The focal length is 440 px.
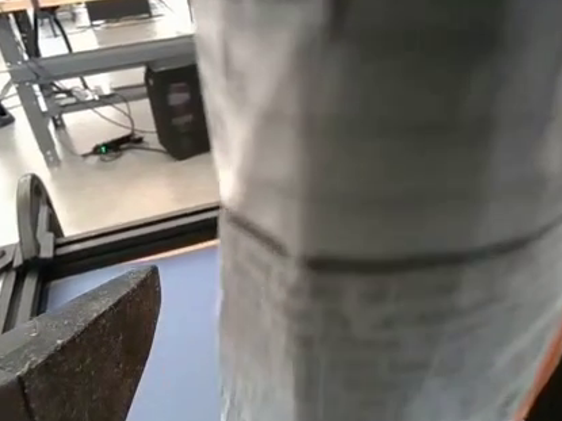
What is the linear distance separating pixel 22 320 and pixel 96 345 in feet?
0.61

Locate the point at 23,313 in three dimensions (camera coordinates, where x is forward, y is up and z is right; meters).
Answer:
(0.235, -0.056, -0.140)

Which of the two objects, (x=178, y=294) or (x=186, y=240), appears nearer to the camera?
(x=178, y=294)

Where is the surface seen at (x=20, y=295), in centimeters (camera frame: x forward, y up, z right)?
(24.9, -4.9, -15.0)

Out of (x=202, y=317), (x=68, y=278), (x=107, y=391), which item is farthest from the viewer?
(x=68, y=278)

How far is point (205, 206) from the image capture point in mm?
317

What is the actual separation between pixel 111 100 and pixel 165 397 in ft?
8.41

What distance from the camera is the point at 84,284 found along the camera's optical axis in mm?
274

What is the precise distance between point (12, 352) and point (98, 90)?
9.282 feet

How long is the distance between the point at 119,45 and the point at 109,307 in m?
2.44

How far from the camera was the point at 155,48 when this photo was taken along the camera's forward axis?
2.21m

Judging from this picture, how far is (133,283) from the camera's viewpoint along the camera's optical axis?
98 millimetres

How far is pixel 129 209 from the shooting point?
1964mm

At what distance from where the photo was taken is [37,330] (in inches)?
2.88

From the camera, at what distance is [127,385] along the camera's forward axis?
9.4 centimetres

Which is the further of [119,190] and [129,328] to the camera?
[119,190]

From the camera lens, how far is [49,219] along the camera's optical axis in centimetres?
31.3

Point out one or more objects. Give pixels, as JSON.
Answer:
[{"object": "box", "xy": [409, 209]}]
